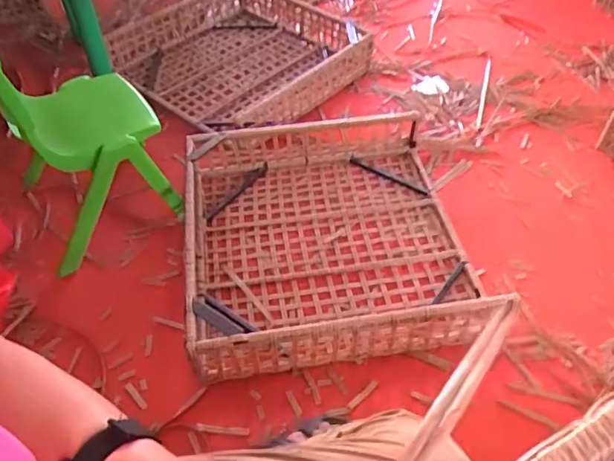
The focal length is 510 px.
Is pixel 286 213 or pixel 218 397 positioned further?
pixel 286 213

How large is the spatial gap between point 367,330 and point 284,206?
1.396ft

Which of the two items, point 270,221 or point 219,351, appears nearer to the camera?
point 219,351

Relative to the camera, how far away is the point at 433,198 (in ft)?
4.072

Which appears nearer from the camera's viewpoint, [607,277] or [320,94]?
[607,277]

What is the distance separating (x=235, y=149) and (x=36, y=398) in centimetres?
96.2

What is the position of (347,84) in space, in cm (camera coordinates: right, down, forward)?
(11.7, -42.3, 147.2)

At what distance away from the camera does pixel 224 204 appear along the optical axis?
1232mm

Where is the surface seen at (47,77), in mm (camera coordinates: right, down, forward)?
(-757, -447, 1486)

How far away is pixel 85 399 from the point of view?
367 mm

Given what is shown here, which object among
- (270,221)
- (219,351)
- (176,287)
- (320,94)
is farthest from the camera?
(320,94)

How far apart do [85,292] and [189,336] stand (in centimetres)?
33.9

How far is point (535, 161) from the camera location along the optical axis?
135.3cm

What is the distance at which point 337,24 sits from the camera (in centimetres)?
144.2

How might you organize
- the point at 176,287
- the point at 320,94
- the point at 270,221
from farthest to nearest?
the point at 320,94 > the point at 270,221 > the point at 176,287

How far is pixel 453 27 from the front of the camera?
5.438 ft

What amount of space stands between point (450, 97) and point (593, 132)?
1.366 feet

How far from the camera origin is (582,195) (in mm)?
1296

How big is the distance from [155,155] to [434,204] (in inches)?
27.92

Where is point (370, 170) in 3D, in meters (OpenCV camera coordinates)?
(0.162, -0.153, 1.298)

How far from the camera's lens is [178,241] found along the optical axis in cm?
116.7

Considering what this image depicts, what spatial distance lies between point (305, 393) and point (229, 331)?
0.629 feet

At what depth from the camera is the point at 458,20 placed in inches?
65.15
